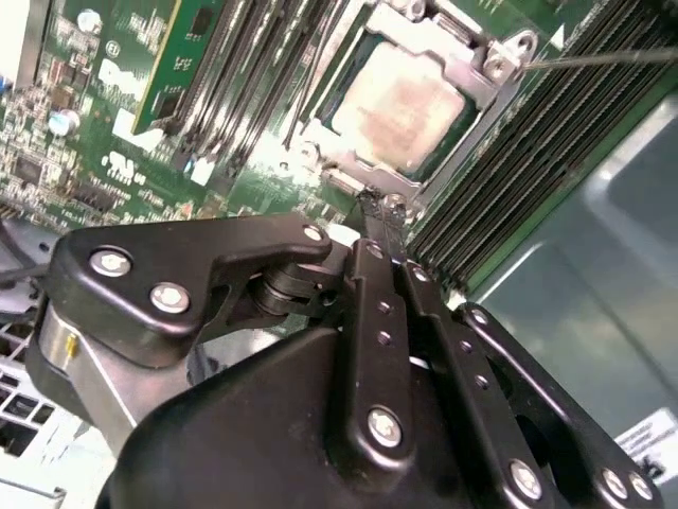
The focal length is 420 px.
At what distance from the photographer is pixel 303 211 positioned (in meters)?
0.203

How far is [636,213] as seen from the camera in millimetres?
163

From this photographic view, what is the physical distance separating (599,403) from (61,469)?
0.216 metres

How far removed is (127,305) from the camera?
0.211ft

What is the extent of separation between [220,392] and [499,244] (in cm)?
17.5

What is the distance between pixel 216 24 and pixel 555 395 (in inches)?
6.48

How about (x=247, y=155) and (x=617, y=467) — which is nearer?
(x=617, y=467)

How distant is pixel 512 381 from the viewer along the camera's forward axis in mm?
105

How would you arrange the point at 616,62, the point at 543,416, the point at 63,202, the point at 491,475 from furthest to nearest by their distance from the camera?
the point at 63,202 → the point at 616,62 → the point at 543,416 → the point at 491,475

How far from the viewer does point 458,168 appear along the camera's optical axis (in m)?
0.188

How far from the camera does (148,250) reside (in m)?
0.077

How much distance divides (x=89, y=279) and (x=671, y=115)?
0.214 meters

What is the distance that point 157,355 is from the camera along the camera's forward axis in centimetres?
6.8

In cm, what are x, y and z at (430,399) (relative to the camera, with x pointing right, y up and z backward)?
(1.9, -2.9, -8.4)

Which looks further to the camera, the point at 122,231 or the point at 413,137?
the point at 413,137

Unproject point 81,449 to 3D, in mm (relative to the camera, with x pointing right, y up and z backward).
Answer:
(-106, -82, -173)

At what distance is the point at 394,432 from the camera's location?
6.2 centimetres
